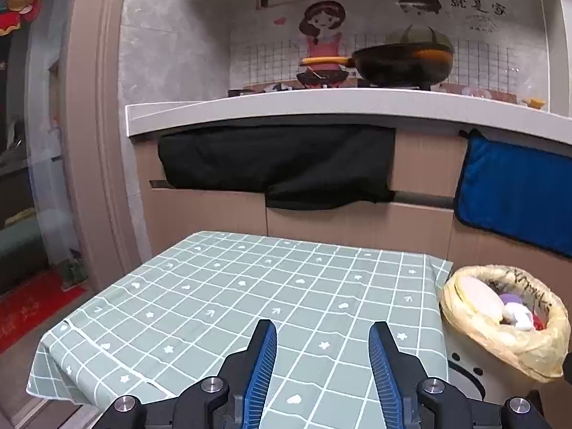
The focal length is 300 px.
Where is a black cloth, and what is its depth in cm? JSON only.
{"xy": [304, 168], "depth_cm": 63.5}
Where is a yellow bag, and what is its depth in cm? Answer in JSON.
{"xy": [533, 352], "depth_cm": 31.7}
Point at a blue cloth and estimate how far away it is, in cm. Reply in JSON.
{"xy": [542, 199], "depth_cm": 48.8}
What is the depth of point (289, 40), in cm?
102.6
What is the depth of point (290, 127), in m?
0.615
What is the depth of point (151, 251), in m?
0.940
